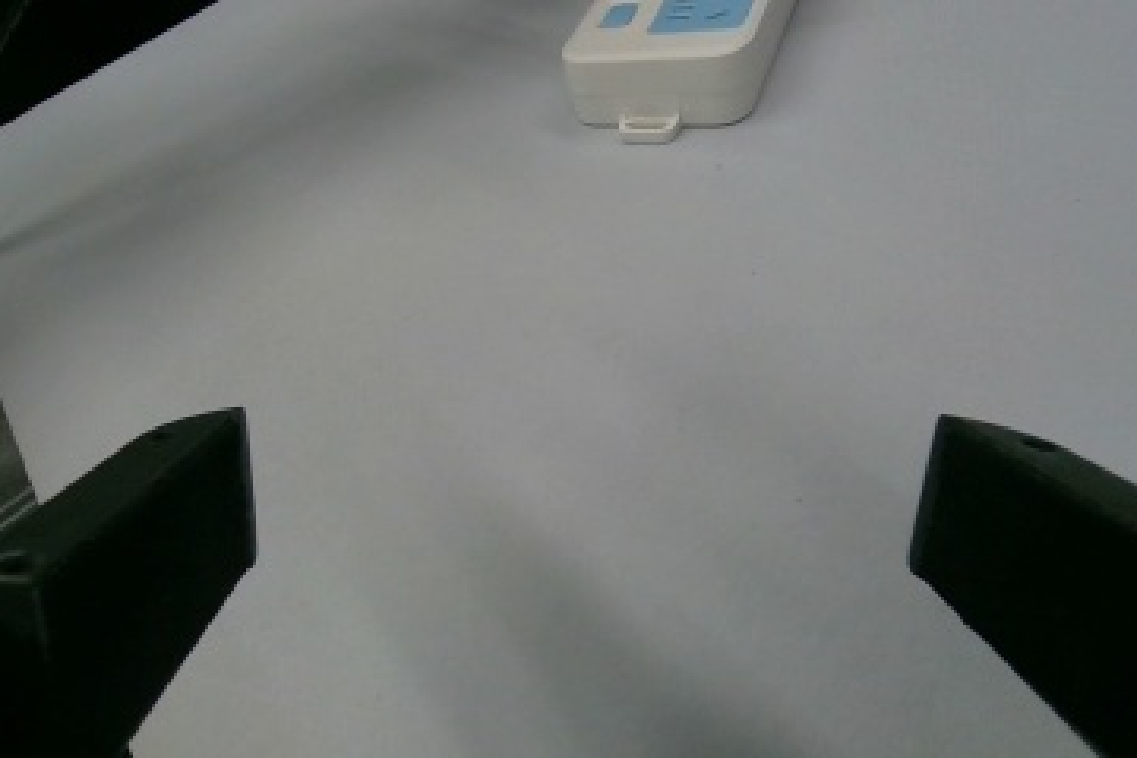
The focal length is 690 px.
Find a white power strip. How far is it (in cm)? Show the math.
Position in the image: (667, 58)
Endpoints: (566, 71), (765, 71)
Apparent size = 765 − 566 = 199 px
Actual size ≈ 7.0 cm
Distance from the camera = focal length × actual size ÷ apparent size = 690 × 7.0 ÷ 199 = 24.3 cm
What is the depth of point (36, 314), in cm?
31.4
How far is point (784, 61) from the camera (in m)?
0.261
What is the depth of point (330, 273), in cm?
26.5
